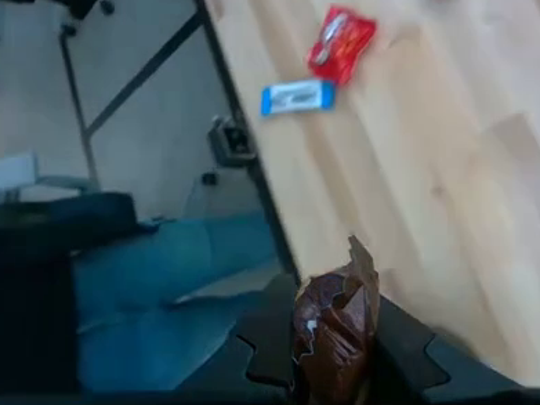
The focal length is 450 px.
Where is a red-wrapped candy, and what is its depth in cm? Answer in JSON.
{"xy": [348, 29], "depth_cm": 45.4}
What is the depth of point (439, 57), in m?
0.41
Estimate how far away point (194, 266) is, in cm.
101.6
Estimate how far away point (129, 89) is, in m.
2.25
